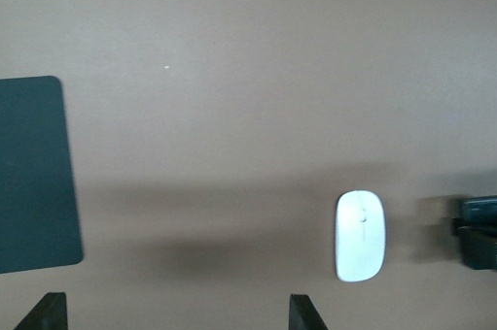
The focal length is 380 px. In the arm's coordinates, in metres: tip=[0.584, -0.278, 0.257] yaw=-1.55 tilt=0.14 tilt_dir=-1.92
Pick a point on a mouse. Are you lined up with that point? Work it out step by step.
Mouse: pixel (360, 216)
Going straight down, the gripper lands at: (163, 184)
Error right in the image ~ 0.228 m
Error up in the image ~ -0.046 m
Image right, in the arm's axes = (cos(yaw), sin(yaw)) = (cos(-1.55), sin(-1.55)) = (0.021, -1.000)
Image up, in the arm's axes = (-sin(yaw), cos(yaw)) = (1.000, 0.021)
Move = error right * image right + error up * image up = 0.228 * (0.021, -1.000) + (-0.046) * (1.000, 0.021) = (-0.041, -0.229) m
Target = tip + move = (0.584, -0.278) + (-0.041, -0.229) = (0.543, -0.507) m
Length of the move = sqrt((-0.041)**2 + (-0.229)**2) = 0.233 m
Lined up (within 0.02 m)? 0.233 >= 0.02, so no
